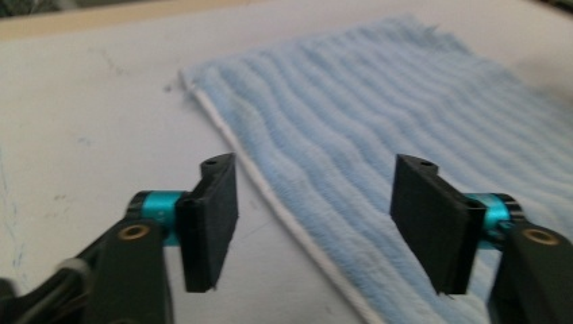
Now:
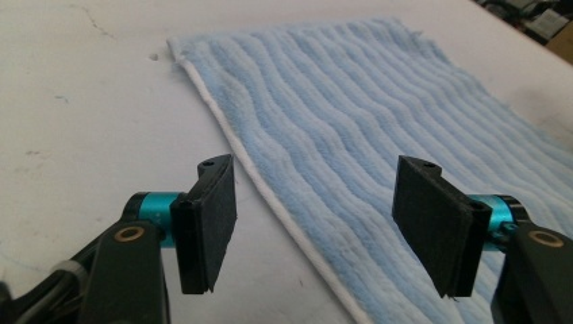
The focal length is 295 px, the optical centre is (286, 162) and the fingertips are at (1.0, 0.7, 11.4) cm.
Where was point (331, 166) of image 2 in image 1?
[351, 181]
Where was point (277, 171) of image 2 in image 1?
[295, 193]
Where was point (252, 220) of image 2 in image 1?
[272, 246]
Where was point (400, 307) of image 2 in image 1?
out of view
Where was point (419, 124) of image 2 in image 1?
[444, 125]
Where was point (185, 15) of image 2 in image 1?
[195, 43]
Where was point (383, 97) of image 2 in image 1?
[401, 100]
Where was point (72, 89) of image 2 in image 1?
[93, 131]
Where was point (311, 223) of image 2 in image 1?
[334, 244]
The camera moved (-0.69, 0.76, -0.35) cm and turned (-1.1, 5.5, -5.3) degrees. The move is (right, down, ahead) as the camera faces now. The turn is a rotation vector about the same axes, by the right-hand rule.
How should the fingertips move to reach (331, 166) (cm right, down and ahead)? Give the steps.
Match in image 1: (351, 181)
Lens distortion: small
Corrected for the turn = (351, 181) rotated by (1.1, -5.5, 5.3) degrees = (320, 180)
Shift in y = 180 - 166 = 14 px
Pixels from centre = 180 - 162 = 18 px
Depth = (focal length * move down - pixels from centre * move ahead) / shift = (295 * 0.76 - 18 * (-0.35)) / 14 = (224.2 - (-6.3)) / 14 = 230.5 / 14 = 16.5 cm
Right of the camera = (x - centre x) * depth / focal length = (331 - 286) * 16.5 / 295 = 2.5 cm
Down from the camera = (y - centre y) * depth / focal length = (166 - 162) * 16.5 / 295 = 0.2 cm
Offset = (right, down, depth) - fingertips = (2.5, 0.2, 16.5) - (1.0, 0.7, 11.4) = (1.5, -0.5, 5.1) cm
Is that point where the fingertips would close? no
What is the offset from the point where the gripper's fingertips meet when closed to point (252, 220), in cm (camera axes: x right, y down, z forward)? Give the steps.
Match in image 1: (272, 246)
Lens distortion: small
Corrected for the turn = (272, 246) rotated by (1.1, -5.5, 5.3) degrees = (236, 238)
Shift in y = 238 - 220 = 18 px
Pixels from centre = 238 - 162 = 76 px
Depth = (focal length * move down - pixels from centre * move ahead) / shift = (295 * 0.76 - 76 * (-0.35)) / 18 = (224.2 - (-26.6)) / 18 = 250.8 / 18 = 13.9 cm
Right of the camera = (x - centre x) * depth / focal length = (252 - 286) * 13.9 / 295 = -1.6 cm
Down from the camera = (y - centre y) * depth / focal length = (220 - 162) * 13.9 / 295 = 2.7 cm
Offset = (right, down, depth) - fingertips = (-1.6, 2.7, 13.9) - (1.0, 0.7, 11.4) = (-2.6, 2.0, 2.5) cm
Is that point where the fingertips would close? no
